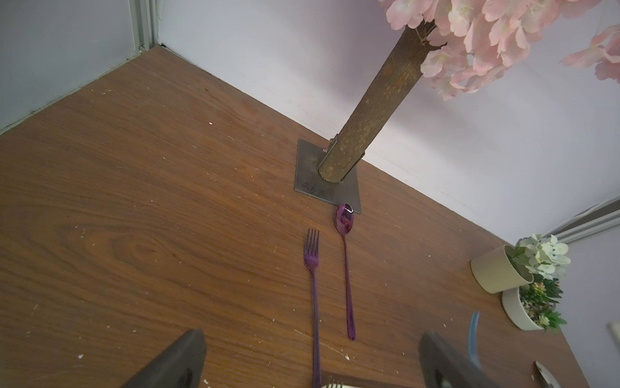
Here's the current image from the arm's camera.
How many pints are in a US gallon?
8 pints
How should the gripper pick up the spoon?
Close the fingers gently across the middle of its thin handle and lift it straight up.
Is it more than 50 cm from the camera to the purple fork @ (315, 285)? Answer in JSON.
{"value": false}
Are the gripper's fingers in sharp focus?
No, the dark shapes at the bottom edge that look like gripper fingers are blurry.
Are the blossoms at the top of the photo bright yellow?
No, the blossoms at the top are pale pink.
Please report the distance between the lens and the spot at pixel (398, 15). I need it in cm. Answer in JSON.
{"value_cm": 22.3}
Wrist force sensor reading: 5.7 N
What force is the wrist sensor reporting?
The wrist sensor is reporting a force of 5.7 N.
